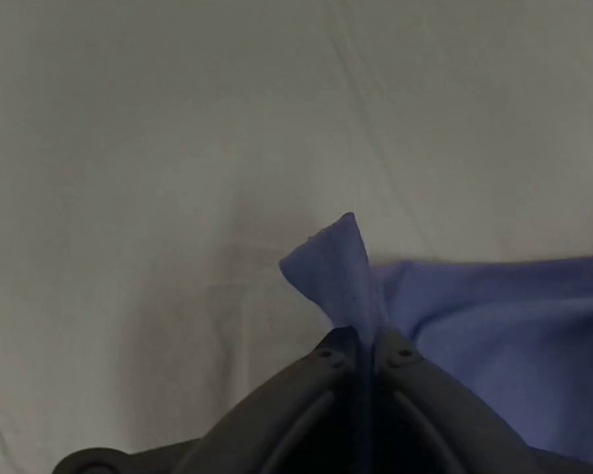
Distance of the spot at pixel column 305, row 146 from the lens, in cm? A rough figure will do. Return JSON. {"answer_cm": 26}
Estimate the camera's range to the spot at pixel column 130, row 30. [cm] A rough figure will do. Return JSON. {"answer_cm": 33}
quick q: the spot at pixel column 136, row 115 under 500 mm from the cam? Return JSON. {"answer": true}
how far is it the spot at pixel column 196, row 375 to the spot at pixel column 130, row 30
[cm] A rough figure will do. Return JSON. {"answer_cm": 33}
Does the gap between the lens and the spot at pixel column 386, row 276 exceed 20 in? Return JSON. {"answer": false}
